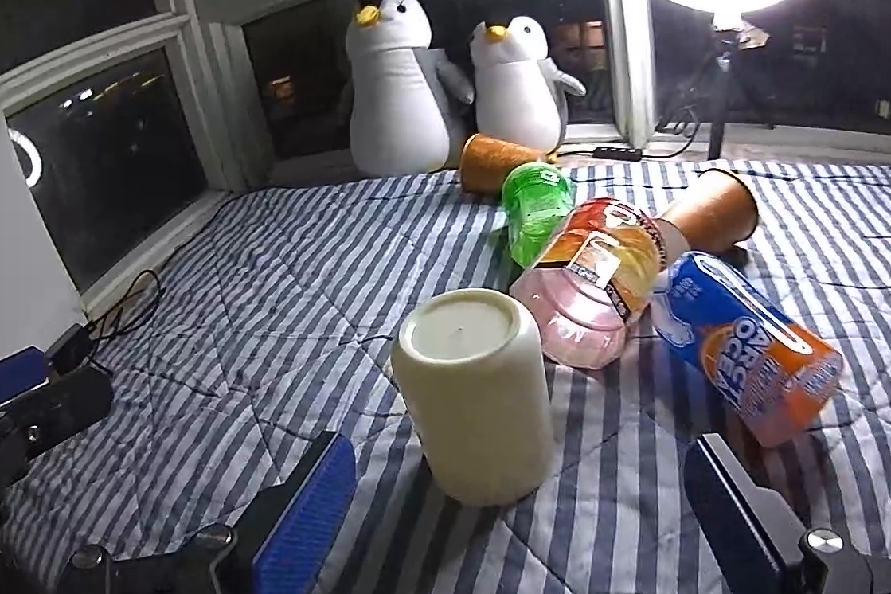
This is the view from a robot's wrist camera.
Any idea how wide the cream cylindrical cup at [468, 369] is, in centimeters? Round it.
7
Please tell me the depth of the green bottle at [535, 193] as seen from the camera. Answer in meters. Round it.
0.44
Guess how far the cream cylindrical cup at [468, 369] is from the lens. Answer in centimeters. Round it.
21
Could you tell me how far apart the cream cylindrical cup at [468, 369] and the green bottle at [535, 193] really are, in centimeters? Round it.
26
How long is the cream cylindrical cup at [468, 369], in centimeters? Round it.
12
